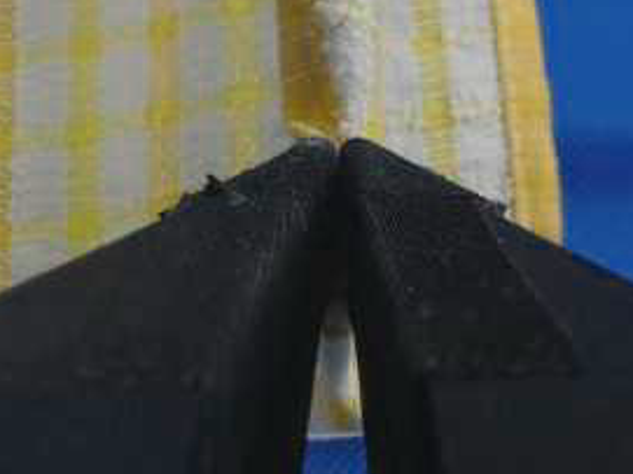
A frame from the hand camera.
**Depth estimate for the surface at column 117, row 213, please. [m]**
0.21m

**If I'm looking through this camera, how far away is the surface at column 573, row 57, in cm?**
24cm

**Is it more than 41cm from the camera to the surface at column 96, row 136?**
nope

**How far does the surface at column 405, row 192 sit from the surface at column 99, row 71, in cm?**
10cm

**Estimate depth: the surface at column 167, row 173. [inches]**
8in

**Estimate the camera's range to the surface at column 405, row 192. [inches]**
5in

